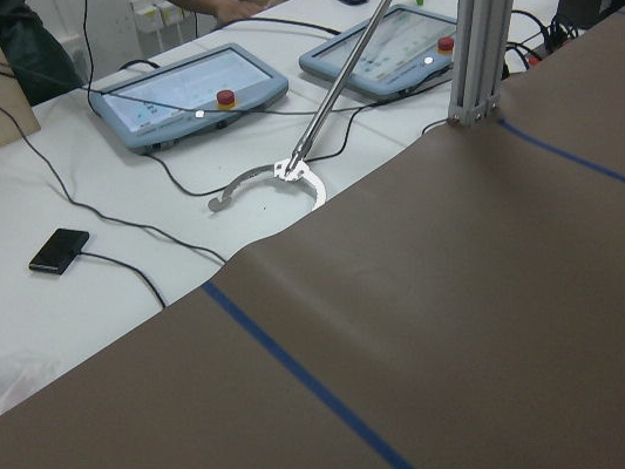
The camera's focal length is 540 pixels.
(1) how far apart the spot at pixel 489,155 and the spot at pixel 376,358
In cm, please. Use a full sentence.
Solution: The Euclidean distance from the spot at pixel 489,155 to the spot at pixel 376,358 measures 28 centimetres.
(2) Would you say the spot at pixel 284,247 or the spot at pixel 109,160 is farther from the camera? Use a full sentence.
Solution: Between the spot at pixel 284,247 and the spot at pixel 109,160, the more distant from the lens is the spot at pixel 109,160.
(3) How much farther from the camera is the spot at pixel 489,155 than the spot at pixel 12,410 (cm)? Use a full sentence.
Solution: Along the depth axis, the spot at pixel 489,155 lies beyond the spot at pixel 12,410 by 15 centimetres.
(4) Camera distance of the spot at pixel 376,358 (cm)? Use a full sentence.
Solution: In camera coordinates, the spot at pixel 376,358 has a depth of 45 centimetres.
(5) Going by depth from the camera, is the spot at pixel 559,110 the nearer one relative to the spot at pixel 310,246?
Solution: no
